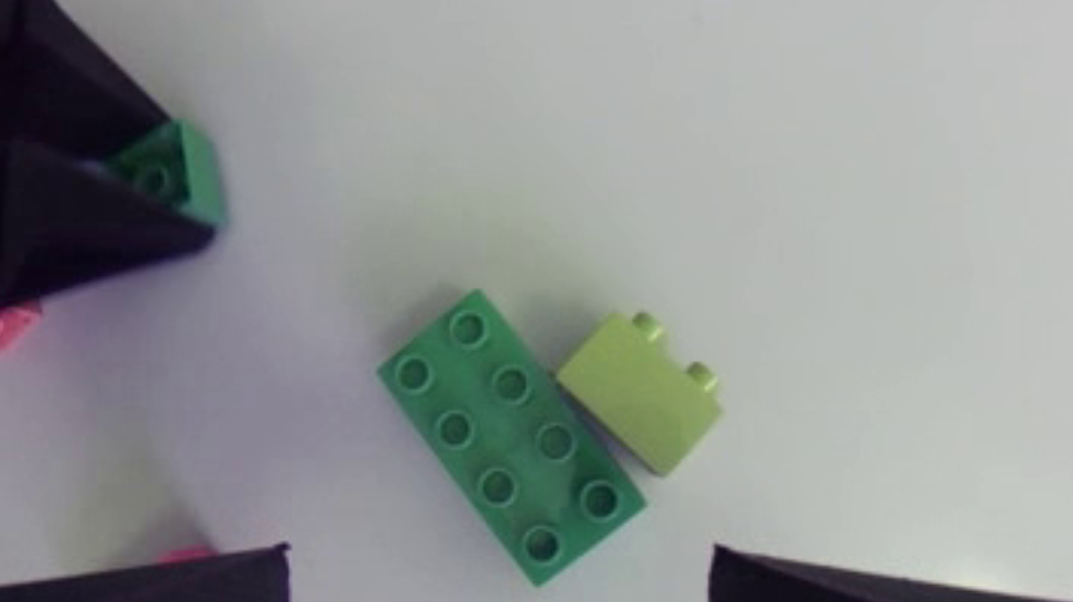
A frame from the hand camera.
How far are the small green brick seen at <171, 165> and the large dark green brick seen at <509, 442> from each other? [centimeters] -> 12.7 cm
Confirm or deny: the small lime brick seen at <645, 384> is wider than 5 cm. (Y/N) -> N
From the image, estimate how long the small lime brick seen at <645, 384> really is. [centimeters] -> 3.0 cm
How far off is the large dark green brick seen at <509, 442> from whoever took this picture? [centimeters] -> 15.3 cm
